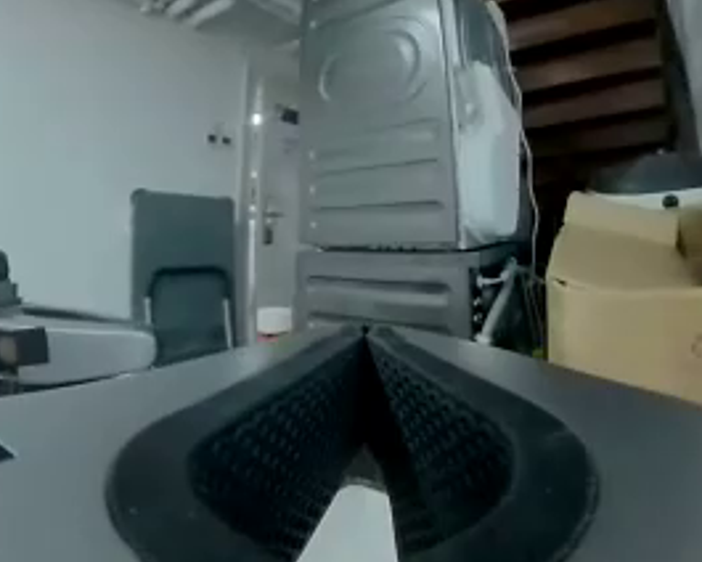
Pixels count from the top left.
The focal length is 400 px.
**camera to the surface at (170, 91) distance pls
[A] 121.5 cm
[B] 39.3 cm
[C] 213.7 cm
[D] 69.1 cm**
C

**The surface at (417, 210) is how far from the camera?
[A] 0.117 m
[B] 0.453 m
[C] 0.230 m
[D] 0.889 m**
D

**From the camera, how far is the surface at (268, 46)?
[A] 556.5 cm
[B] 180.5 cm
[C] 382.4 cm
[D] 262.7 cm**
D

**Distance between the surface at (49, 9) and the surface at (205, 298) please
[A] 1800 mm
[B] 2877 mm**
A

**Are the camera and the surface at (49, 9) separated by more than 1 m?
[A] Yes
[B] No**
A

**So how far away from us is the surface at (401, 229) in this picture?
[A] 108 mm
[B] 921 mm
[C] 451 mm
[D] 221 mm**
B

